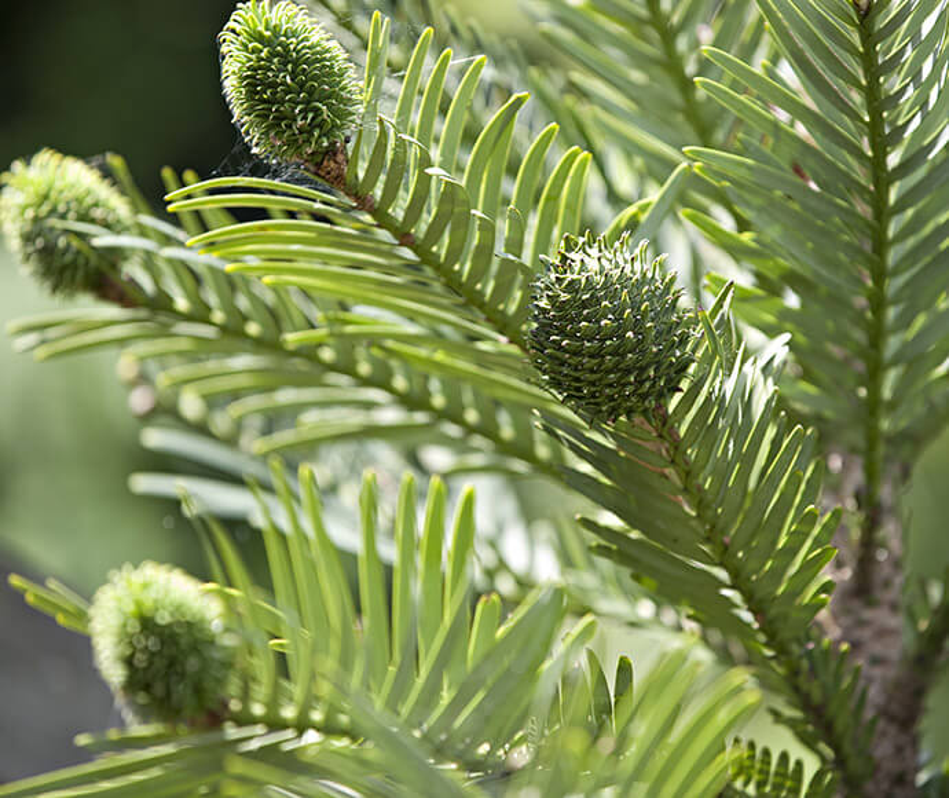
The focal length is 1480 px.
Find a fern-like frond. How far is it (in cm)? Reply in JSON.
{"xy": [733, 530], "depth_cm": 48.8}
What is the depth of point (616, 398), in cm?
44.6
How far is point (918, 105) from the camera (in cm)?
47.9
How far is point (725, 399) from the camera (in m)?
0.462
